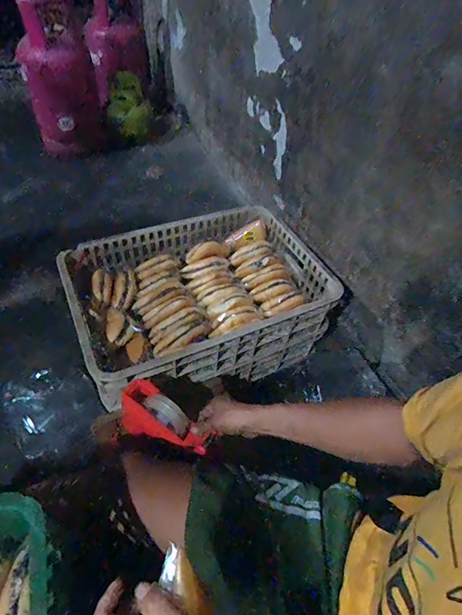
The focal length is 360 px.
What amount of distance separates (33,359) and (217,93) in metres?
1.239

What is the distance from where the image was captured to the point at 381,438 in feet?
1.599

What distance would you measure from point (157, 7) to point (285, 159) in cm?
118.7

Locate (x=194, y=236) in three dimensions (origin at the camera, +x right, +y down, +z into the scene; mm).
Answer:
(-107, -208, 1063)

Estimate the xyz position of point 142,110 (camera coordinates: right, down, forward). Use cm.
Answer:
(-40.4, -89.5, 163.7)

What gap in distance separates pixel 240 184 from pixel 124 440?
3.810 feet

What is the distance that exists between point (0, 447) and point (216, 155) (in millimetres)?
1346

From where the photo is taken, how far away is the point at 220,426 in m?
0.591

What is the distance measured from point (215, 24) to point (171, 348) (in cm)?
121.6

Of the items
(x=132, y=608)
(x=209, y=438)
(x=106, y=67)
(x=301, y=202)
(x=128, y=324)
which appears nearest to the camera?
(x=132, y=608)

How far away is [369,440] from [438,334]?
19.50 inches

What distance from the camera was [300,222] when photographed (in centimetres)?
131.1

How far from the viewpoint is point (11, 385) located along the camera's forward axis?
88.9cm

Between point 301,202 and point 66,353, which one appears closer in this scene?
point 66,353

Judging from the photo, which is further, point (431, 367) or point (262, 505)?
point (431, 367)

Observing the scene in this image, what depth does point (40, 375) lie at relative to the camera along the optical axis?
93.1 cm

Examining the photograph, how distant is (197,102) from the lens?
161.0 cm

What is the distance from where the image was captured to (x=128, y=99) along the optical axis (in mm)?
1618

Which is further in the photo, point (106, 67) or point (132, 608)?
point (106, 67)

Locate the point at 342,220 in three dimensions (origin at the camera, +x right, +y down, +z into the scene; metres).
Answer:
(0.329, -0.258, 1.065)

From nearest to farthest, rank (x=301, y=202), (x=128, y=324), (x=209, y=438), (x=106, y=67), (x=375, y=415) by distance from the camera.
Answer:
(x=375, y=415)
(x=209, y=438)
(x=128, y=324)
(x=301, y=202)
(x=106, y=67)

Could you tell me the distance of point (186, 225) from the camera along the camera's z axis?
1031 millimetres

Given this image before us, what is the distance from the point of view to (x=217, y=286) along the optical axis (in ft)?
3.131
